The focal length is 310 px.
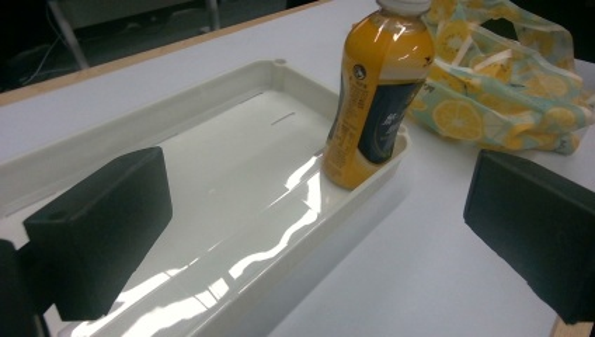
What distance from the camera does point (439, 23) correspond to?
1.176 ft

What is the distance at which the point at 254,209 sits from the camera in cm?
25.8

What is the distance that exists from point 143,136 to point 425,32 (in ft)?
0.845

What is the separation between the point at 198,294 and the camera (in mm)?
207

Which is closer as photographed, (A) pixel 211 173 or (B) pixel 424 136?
(A) pixel 211 173

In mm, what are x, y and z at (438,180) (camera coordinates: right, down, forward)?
(137, 11, 294)

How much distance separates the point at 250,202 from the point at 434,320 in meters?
0.163

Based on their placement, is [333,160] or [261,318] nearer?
[261,318]

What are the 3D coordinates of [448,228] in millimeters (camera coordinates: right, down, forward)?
(128, 50, 257)

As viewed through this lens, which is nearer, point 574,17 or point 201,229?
point 201,229

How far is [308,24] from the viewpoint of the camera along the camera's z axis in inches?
21.11

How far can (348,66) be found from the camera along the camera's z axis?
205 millimetres

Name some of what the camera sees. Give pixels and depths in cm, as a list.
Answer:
- bottle (379, 90): 20.0 cm
- tray (211, 106): 33.7 cm

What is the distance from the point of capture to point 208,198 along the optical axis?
263 millimetres

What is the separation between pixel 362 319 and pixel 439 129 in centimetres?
21.1

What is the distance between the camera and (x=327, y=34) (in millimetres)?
512

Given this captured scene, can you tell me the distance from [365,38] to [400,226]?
0.497ft

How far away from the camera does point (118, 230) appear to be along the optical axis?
68 mm
